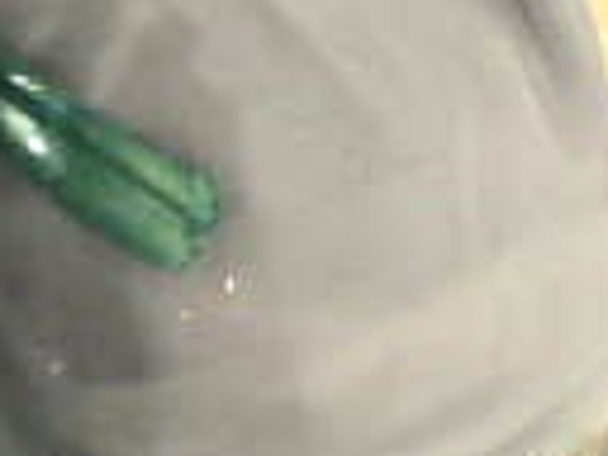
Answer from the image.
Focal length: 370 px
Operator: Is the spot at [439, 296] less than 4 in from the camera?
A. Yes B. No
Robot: B. No
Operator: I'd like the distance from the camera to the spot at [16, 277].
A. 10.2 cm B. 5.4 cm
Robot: A. 10.2 cm
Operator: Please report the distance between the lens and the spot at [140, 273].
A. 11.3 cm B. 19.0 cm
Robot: A. 11.3 cm
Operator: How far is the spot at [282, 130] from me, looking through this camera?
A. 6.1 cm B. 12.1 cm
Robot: B. 12.1 cm
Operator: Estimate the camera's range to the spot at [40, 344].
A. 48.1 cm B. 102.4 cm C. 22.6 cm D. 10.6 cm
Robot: D. 10.6 cm
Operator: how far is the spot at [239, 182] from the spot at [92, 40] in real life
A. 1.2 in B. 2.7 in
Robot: B. 2.7 in
